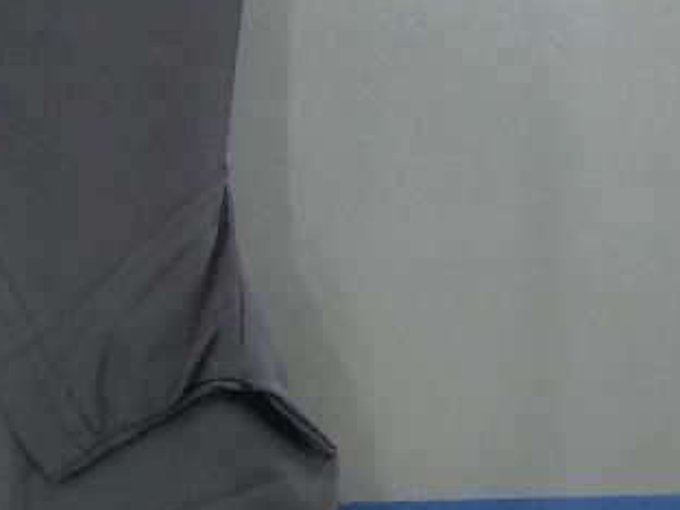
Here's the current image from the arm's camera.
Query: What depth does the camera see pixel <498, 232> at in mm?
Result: About 317 millimeters
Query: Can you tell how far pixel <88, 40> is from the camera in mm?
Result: About 323 millimeters
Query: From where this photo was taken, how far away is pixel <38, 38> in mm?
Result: About 324 millimeters
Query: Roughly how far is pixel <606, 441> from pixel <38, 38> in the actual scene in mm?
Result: About 221 millimeters
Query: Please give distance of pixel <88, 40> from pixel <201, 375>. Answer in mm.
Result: About 115 millimeters
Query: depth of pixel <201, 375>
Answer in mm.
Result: About 311 millimeters
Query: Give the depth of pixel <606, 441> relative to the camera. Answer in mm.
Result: About 312 millimeters
